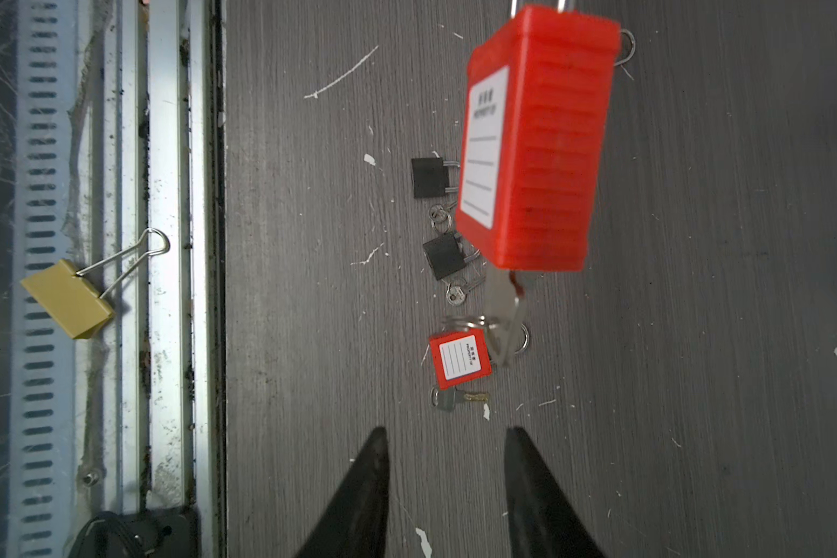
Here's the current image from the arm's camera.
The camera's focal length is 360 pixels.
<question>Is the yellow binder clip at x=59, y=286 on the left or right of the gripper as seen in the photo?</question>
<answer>Left.</answer>
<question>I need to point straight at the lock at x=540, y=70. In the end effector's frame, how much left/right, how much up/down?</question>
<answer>Right by 1.7 centimeters and up by 8.3 centimeters.</answer>
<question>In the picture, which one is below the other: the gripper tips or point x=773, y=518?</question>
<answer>Point x=773, y=518.</answer>
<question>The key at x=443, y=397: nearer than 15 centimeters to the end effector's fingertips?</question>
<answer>Nope.</answer>
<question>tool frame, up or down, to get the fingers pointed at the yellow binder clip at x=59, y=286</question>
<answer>Down.</answer>
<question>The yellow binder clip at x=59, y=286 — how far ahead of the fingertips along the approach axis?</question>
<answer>15.4 centimeters.</answer>
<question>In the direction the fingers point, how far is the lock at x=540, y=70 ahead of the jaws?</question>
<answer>0.9 centimeters.</answer>
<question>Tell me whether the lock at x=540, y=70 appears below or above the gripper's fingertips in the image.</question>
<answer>Above.</answer>
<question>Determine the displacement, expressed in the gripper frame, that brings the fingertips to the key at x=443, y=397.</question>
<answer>Left by 0.4 centimeters, down by 16.9 centimeters and forward by 16.0 centimeters.</answer>
